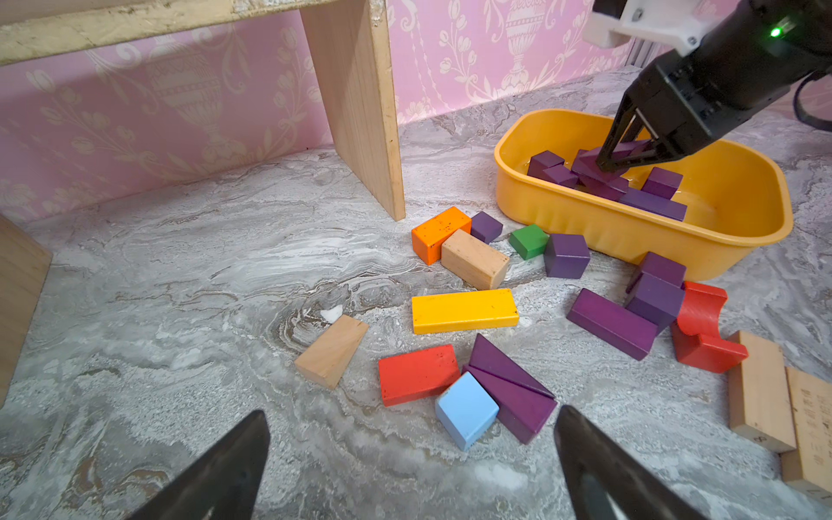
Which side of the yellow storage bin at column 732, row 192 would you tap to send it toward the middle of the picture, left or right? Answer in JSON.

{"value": "right"}

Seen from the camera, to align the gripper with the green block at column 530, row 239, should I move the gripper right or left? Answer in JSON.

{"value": "right"}

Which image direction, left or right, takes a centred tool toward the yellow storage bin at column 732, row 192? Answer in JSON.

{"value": "right"}

